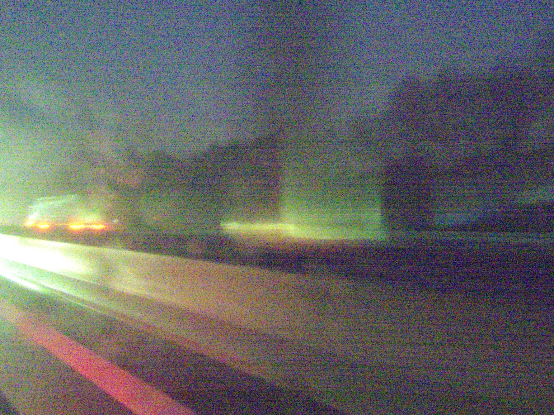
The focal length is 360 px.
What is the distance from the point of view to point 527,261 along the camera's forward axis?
12.9ft

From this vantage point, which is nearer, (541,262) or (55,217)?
(541,262)

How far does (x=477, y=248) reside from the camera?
4.30m

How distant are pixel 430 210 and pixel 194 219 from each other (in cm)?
2790

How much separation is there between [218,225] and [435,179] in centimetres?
2393

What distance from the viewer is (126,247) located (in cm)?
956

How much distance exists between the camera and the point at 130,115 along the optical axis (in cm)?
159

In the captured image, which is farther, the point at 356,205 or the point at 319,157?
the point at 356,205

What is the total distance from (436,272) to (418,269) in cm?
21

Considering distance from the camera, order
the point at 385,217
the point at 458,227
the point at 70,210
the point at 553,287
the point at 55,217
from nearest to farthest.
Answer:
the point at 553,287
the point at 458,227
the point at 385,217
the point at 70,210
the point at 55,217

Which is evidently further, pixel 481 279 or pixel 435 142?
pixel 435 142

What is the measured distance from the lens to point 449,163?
100 ft

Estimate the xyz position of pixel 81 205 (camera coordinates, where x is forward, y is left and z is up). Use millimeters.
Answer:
(36371, 20059, 163)

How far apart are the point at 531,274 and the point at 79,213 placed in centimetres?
3954

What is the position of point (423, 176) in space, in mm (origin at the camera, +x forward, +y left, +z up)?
(27766, -11213, 2334)

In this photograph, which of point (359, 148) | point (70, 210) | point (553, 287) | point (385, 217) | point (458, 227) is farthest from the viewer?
point (70, 210)

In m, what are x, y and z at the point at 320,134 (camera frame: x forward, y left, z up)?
(4.37, -0.53, 0.86)

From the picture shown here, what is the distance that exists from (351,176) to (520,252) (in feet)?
87.9

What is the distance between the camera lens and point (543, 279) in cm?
382

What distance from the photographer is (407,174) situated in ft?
92.5

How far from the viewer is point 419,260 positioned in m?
4.66

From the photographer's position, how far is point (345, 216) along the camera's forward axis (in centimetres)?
3062

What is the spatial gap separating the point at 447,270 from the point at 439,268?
10cm
